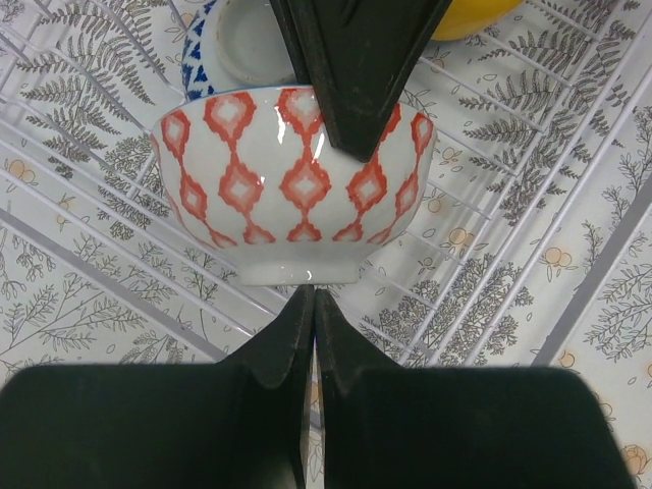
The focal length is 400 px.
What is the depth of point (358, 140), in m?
0.117
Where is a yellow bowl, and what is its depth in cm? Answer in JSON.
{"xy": [467, 17], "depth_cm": 19.6}
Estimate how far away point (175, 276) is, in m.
0.267
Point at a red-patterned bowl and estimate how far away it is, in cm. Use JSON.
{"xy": [261, 188], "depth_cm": 12.3}
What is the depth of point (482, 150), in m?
0.250
